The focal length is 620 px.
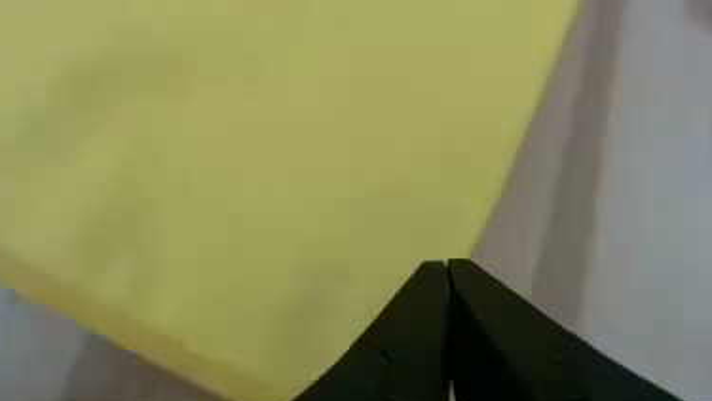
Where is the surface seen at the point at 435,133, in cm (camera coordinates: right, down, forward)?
(1.9, -1.6, 14.7)

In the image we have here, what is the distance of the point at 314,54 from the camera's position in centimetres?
14.3

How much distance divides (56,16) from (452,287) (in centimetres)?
10.2

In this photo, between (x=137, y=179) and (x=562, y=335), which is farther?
(x=137, y=179)

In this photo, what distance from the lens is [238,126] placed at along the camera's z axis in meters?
0.14

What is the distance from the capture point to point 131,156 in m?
0.13

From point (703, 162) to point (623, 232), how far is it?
0.121ft

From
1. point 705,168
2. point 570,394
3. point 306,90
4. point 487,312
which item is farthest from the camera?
point 705,168

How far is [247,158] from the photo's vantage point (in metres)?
0.13

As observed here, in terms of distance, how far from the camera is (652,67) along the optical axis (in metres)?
0.17

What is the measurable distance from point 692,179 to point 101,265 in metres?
0.15

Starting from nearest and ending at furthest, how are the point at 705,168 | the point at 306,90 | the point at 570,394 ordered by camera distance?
the point at 570,394
the point at 306,90
the point at 705,168

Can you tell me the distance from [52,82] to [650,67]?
15.5 centimetres

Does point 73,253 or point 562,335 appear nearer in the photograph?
point 562,335

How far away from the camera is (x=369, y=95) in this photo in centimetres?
14.4

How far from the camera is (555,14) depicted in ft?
0.54

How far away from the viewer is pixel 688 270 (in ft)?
0.53

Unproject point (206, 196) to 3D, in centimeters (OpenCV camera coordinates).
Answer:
(-3.1, -0.1, 13.0)

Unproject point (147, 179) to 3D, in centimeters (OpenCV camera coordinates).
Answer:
(-4.2, -0.4, 12.7)

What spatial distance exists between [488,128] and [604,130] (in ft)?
0.12

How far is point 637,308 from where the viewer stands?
0.16 metres

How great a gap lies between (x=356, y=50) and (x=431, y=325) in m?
0.09

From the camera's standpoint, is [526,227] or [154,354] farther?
[526,227]
